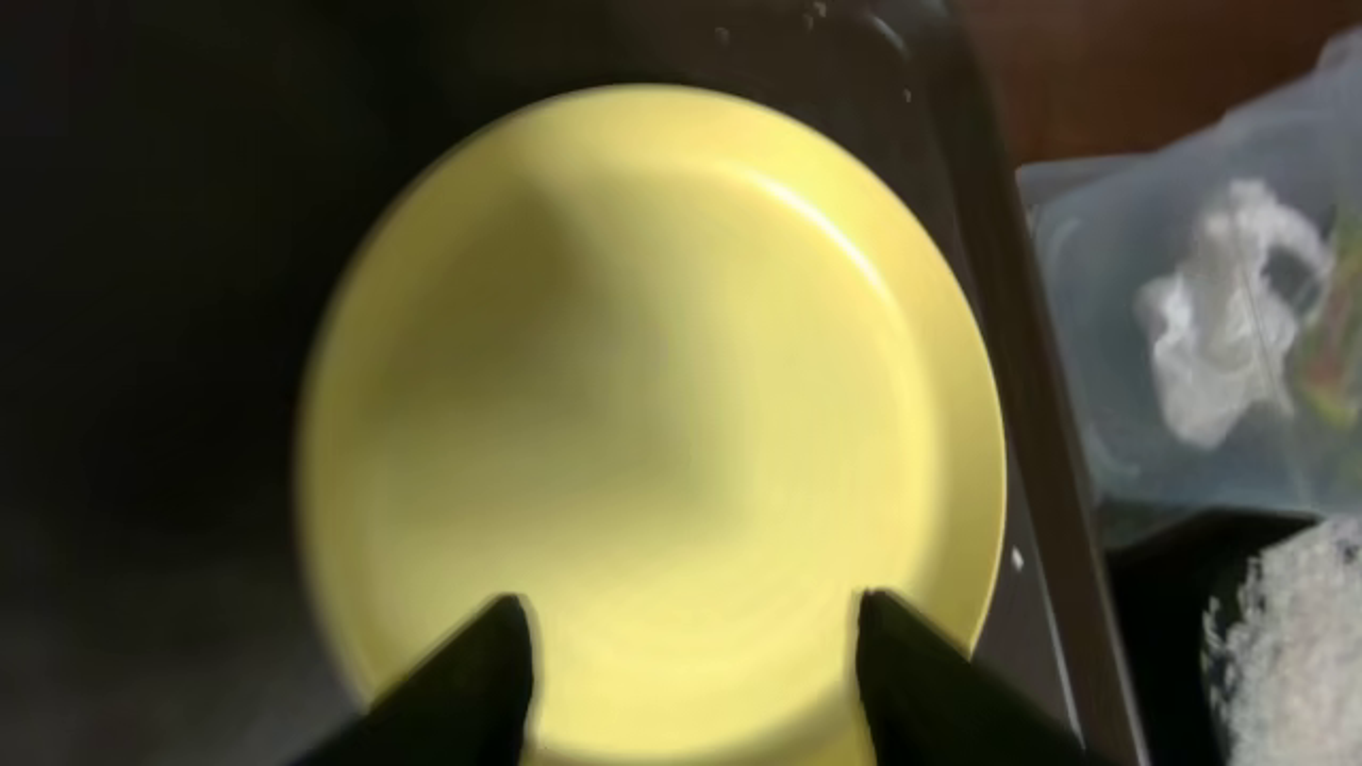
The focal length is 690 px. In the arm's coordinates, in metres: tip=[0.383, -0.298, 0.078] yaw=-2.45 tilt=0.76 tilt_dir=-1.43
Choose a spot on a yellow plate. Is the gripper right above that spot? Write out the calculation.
Yellow plate: pixel (654, 426)
Going straight down, the gripper lands at: (539, 576)
Offset right in the image: about 0.027 m
Offset up in the image: about 0.036 m
Image right, in the arm's axes = (cos(yaw), sin(yaw)) = (cos(-2.45), sin(-2.45)) = (-0.770, -0.638)
Image up, in the arm's axes = (-sin(yaw), cos(yaw)) = (0.638, -0.770)
Move = offset right * image right + offset up * image up = 0.027 * (-0.770, -0.638) + 0.036 * (0.638, -0.770) = (0.002, -0.045) m
New position = tip + move = (0.383, -0.298) + (0.002, -0.045) = (0.385, -0.343) m
Distance to move = sqrt(0.002^2 + (-0.045)^2) = 0.045 m
Lined up (within 0.02 m)? 0.045 >= 0.02, so no
